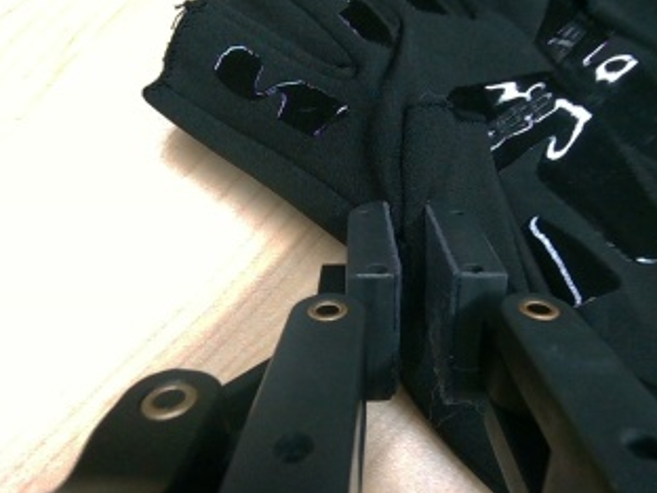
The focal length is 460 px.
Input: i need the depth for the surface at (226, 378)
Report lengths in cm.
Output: 10.5cm.
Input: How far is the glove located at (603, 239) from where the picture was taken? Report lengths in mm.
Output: 121mm.
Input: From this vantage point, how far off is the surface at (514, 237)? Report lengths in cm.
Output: 11.4cm.
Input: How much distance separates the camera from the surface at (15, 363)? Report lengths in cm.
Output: 10.0cm.
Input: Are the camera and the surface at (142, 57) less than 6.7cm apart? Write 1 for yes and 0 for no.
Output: 0
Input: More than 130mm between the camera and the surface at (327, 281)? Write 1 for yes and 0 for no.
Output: 0
